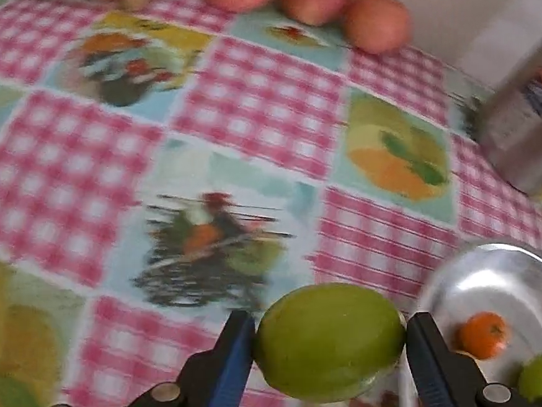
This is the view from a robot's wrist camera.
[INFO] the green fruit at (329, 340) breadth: 44 mm
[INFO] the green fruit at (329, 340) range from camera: 102 mm
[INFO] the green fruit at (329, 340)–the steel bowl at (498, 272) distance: 243 mm
